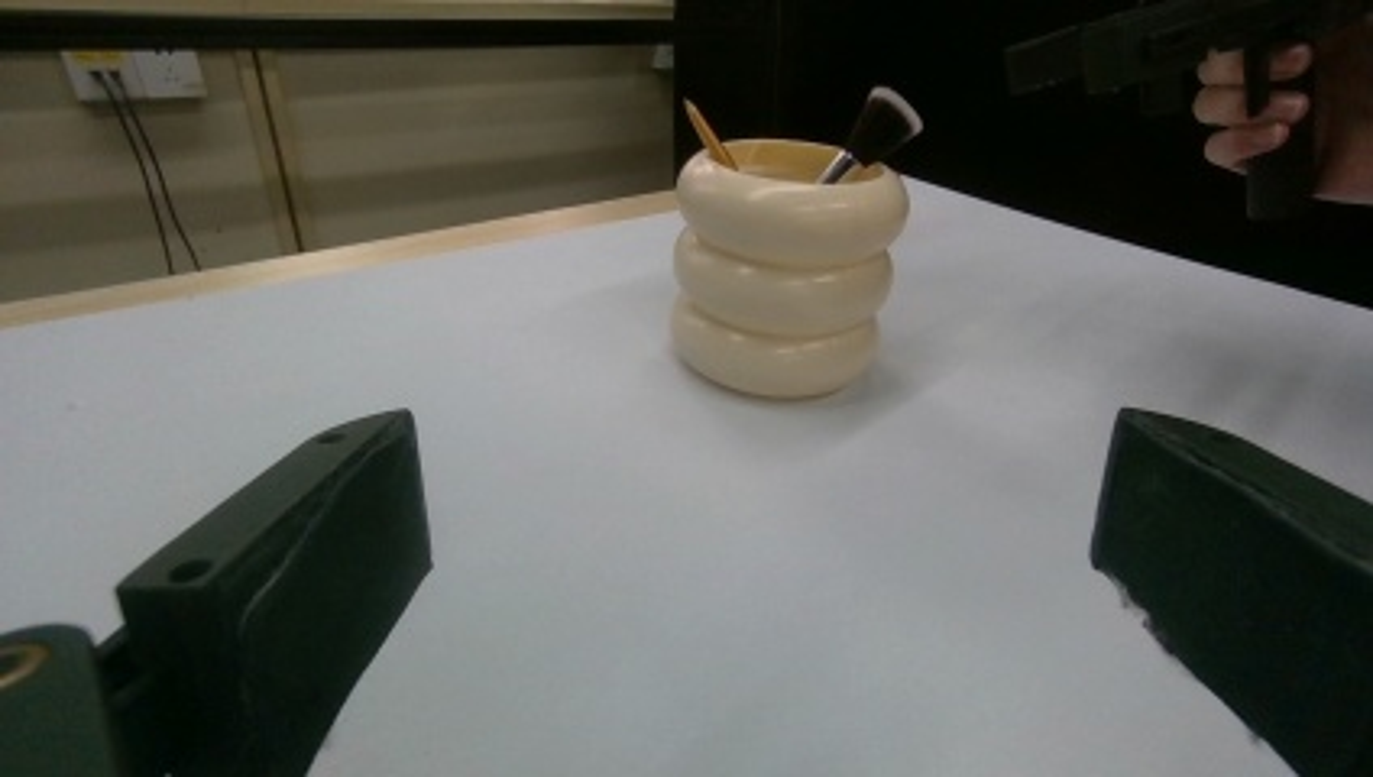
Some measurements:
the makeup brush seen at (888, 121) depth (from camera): 30.0 centimeters
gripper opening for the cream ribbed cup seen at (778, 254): 9.6 centimeters
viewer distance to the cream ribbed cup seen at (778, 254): 28.5 centimeters
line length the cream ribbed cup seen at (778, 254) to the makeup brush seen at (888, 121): 7.9 centimeters
